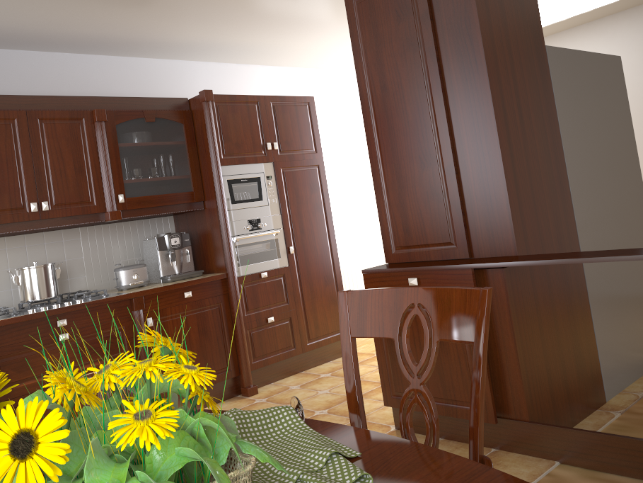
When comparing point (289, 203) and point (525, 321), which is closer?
point (525, 321)

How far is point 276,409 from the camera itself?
1.04 m

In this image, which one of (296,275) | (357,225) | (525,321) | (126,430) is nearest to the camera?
(126,430)

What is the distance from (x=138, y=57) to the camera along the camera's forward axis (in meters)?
4.47

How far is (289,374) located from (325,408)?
0.90 meters

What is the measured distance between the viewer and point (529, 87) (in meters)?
2.88

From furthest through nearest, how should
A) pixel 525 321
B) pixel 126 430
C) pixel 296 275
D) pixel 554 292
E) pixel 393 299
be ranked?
pixel 296 275, pixel 554 292, pixel 525 321, pixel 393 299, pixel 126 430

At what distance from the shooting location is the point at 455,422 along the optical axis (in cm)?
289

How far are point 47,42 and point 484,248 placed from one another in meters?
2.98

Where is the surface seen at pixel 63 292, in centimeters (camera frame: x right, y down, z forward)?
(-166, 32, 403)

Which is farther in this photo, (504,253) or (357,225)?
(357,225)

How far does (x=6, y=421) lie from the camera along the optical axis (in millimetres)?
572

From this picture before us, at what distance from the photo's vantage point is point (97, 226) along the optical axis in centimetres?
420

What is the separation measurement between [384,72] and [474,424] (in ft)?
7.59

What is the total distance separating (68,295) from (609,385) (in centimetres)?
304

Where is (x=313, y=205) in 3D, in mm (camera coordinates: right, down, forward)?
(-60, -279, 4761)

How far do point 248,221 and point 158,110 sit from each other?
3.18ft

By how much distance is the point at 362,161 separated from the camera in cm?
601

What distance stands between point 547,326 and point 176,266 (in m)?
2.40

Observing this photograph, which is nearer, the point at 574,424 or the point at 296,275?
the point at 574,424

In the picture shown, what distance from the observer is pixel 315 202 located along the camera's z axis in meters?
4.78

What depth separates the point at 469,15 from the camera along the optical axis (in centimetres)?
267

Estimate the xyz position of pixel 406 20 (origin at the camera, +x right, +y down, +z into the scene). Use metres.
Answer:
(0.40, -1.04, 2.89)
